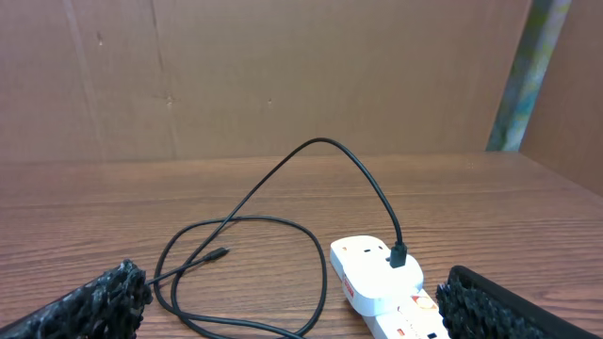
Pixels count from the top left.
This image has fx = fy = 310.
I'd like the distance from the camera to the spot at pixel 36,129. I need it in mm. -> I'd say 578 mm.
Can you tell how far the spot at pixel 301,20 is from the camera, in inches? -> It's roughly 21.2 in from the lens.
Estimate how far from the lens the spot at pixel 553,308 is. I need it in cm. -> Approximately 30.6 cm.
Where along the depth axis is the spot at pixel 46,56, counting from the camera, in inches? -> 20.9 in or so.
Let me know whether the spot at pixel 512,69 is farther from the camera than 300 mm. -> yes
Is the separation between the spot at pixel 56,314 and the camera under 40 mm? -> no
